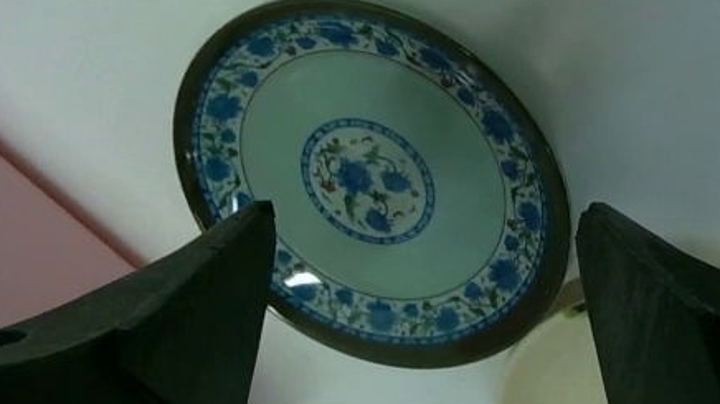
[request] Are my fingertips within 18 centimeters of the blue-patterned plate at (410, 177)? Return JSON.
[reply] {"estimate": true}
